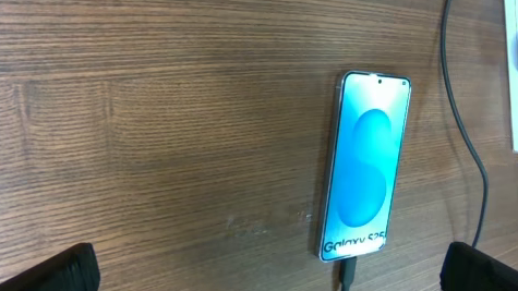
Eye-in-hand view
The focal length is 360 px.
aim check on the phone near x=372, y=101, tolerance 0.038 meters no
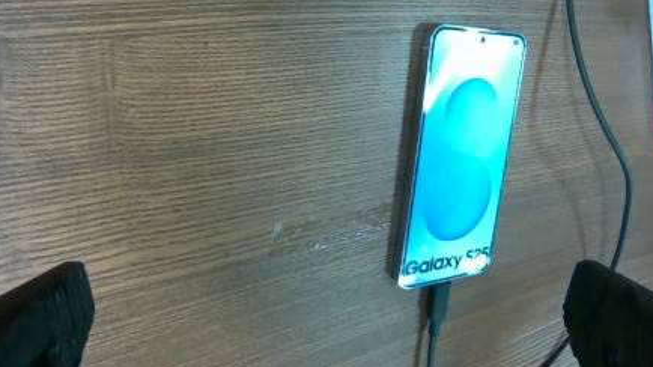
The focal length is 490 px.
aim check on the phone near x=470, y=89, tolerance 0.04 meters no
